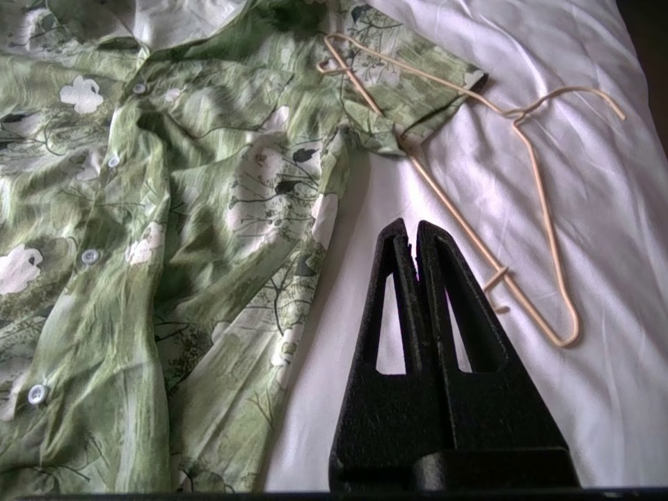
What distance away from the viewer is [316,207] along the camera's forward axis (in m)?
0.356

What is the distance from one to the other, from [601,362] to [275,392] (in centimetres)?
21.7

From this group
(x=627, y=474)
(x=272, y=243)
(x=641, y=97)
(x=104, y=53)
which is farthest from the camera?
(x=104, y=53)

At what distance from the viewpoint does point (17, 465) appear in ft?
0.959

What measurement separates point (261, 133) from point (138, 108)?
4.51 inches

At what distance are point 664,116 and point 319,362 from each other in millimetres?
1423

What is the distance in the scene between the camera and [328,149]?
38.3cm

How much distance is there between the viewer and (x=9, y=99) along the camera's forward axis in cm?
50.0

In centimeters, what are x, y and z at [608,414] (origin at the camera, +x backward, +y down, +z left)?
(-25.7, 10.2, -17.0)

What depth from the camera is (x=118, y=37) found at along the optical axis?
0.532 metres

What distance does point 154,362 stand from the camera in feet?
0.975

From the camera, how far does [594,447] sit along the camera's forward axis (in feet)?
0.812

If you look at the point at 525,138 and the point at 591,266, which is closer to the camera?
the point at 591,266

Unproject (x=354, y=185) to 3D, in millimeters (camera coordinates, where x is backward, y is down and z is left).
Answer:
(-390, -57, -19)

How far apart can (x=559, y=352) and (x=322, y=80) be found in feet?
1.130

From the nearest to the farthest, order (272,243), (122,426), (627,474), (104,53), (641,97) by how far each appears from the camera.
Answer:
(627,474) → (122,426) → (272,243) → (641,97) → (104,53)

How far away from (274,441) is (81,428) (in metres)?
0.124

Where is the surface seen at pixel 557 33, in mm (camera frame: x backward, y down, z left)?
(-464, -239, -246)

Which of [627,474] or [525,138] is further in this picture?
[525,138]

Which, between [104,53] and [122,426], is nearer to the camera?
[122,426]

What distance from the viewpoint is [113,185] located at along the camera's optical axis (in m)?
0.414

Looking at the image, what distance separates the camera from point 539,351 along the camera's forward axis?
28.9 centimetres

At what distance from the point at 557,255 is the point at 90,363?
0.344 metres
